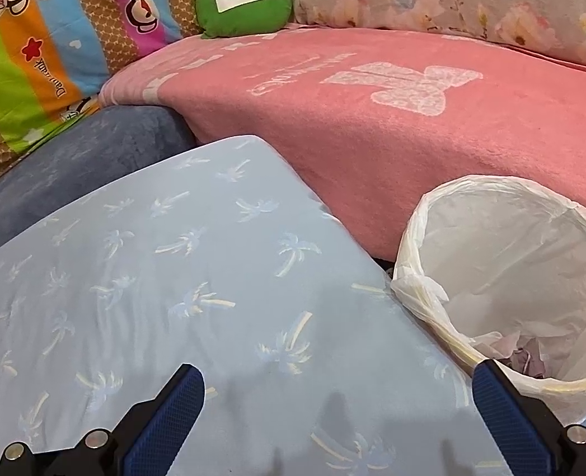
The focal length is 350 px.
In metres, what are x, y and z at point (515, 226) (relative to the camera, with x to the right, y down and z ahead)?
(0.257, -0.019, 0.340)

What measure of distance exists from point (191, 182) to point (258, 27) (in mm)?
937

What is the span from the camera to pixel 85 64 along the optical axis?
819 mm

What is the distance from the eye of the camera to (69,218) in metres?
0.43

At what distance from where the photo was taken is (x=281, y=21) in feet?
3.60

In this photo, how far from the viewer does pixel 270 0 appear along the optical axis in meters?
1.04

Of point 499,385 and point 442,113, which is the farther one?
point 442,113

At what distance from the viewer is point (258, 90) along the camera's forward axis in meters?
0.55

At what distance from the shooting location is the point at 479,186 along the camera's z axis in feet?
1.07

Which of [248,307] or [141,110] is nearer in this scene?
[248,307]

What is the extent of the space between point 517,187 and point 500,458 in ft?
0.93

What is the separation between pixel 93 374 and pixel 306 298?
0.20 meters

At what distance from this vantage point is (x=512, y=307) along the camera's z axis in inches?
15.54

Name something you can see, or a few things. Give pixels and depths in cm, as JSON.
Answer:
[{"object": "blue desk", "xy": [135, 305], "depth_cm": 29.0}]

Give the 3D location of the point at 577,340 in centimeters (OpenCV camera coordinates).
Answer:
(30.3, 10.6, 26.3)

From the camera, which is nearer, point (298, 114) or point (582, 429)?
point (582, 429)

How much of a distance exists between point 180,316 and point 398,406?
18.5cm

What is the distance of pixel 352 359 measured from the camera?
222mm
